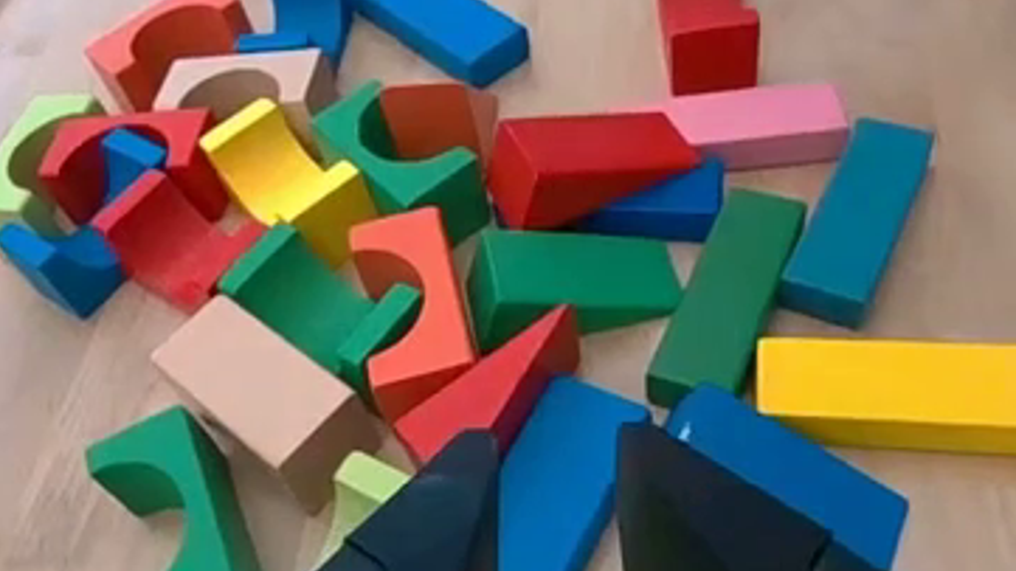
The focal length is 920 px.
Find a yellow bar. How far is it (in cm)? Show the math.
Position in the image: (873, 395)
Edges: (915, 448), (918, 344)
Apparent span = √((918 - 915)² + (448 - 344)²) = 104 px
Actual span ≈ 2.7 cm
Depth = focal length · actual span / apparent span = 920 · 2.7 / 104 = 23.9 cm
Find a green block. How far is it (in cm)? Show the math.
Position in the image: (705, 353)
Edges: (689, 284), (766, 319)
Apparent span = √((766 - 689)² + (319 - 284)²) = 85 px
Actual span ≈ 2.4 cm
Depth = focal length · actual span / apparent span = 920 · 2.4 / 85 = 26.0 cm
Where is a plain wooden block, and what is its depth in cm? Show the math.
Position in the image: (249, 381)
Edges: (234, 434), (305, 354)
Apparent span = √((305 - 234)² + (434 - 354)²) = 107 px
Actual span ≈ 2.9 cm
Depth = focal length · actual span / apparent span = 920 · 2.9 / 107 = 24.9 cm
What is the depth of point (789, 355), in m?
0.244
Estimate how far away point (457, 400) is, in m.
0.238
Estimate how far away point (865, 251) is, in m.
0.262
